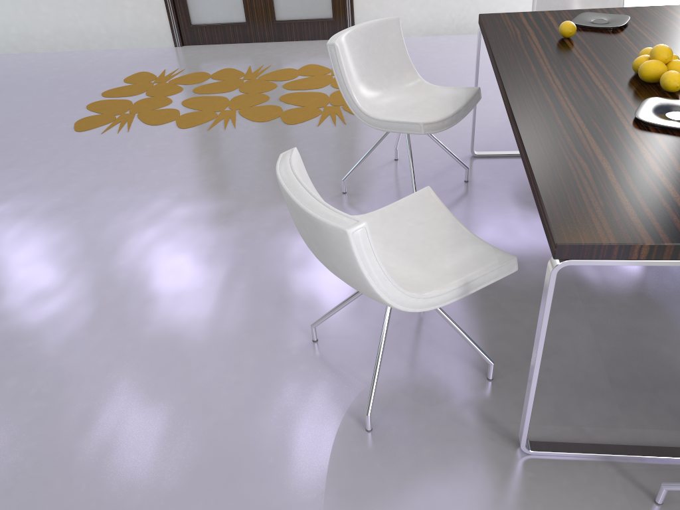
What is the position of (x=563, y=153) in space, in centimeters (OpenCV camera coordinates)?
(64, -29, 170)

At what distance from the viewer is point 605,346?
213 cm

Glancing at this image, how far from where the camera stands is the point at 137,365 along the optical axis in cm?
222

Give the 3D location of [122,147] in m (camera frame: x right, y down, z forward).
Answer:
(-1.43, -0.70, 3.87)

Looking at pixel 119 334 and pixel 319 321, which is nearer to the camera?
pixel 319 321

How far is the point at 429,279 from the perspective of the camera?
1.77 metres

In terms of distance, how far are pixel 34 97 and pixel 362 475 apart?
173 inches

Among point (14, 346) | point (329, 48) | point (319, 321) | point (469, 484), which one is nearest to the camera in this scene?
point (469, 484)

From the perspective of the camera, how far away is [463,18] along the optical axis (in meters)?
5.29

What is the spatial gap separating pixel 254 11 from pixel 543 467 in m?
4.92

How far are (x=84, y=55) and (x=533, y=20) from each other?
14.8 feet

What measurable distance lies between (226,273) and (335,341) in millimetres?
687

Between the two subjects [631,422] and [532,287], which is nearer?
[631,422]

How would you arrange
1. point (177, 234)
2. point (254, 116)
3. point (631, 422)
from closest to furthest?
1. point (631, 422)
2. point (177, 234)
3. point (254, 116)

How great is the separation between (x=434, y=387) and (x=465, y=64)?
134 inches

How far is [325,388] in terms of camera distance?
2066 mm

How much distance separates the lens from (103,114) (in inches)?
172

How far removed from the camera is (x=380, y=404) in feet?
6.53

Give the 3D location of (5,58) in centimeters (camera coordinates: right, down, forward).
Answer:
(-330, -195, 582)

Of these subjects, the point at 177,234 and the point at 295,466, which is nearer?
the point at 295,466

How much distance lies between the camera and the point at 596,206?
1.46 meters

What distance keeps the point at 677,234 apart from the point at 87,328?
6.98 feet

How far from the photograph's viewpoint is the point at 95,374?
7.21ft
